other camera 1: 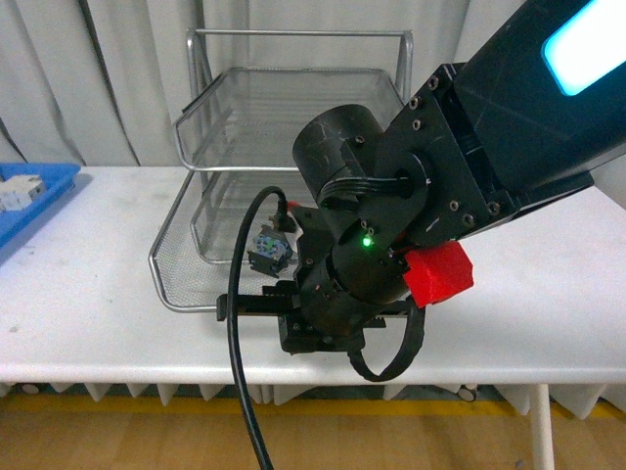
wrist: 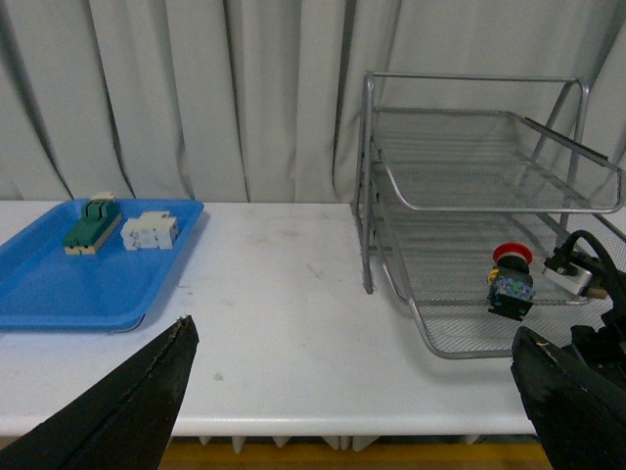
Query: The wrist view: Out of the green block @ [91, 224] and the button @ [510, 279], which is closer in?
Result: the button
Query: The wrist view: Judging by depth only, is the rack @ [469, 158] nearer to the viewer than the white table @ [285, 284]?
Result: No.
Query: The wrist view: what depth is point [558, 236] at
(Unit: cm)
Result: 52.3 centimeters.
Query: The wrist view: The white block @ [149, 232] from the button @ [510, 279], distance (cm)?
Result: 49.4 centimeters
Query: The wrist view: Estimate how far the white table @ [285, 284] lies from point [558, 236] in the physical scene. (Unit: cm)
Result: 37.6 centimeters
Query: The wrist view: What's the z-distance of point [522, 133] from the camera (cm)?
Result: I'd estimate 63.9 centimeters.
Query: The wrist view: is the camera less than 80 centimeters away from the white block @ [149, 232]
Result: Yes.
